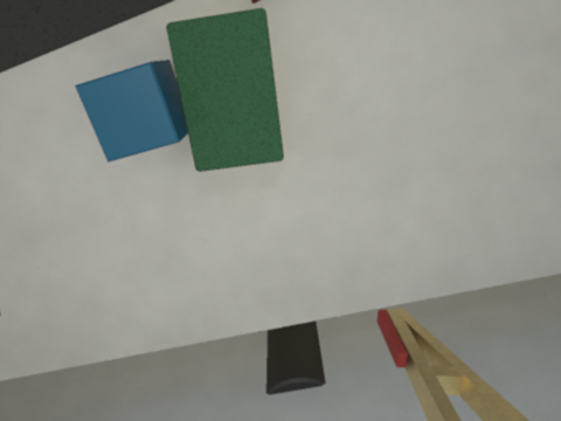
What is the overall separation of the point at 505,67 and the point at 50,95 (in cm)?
37.4

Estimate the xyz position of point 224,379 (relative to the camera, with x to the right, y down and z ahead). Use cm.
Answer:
(-6.4, 19.5, 46.4)

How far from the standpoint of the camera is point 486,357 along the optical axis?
41.4 centimetres

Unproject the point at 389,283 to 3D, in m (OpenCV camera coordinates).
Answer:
(0.107, 0.072, 0.406)

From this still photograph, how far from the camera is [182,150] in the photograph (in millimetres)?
353

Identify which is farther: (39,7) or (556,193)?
(556,193)

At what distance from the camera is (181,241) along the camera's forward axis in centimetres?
38.6

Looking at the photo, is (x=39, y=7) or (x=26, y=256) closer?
(x=39, y=7)

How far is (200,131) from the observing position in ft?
1.040

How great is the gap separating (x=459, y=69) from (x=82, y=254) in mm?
377

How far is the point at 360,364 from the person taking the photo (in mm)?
441

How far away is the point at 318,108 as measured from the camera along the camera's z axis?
342 mm

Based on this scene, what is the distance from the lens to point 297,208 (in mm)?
375

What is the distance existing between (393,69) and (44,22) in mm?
279

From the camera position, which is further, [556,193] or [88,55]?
[556,193]

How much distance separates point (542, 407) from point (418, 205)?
19.7cm

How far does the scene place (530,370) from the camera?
1.279ft
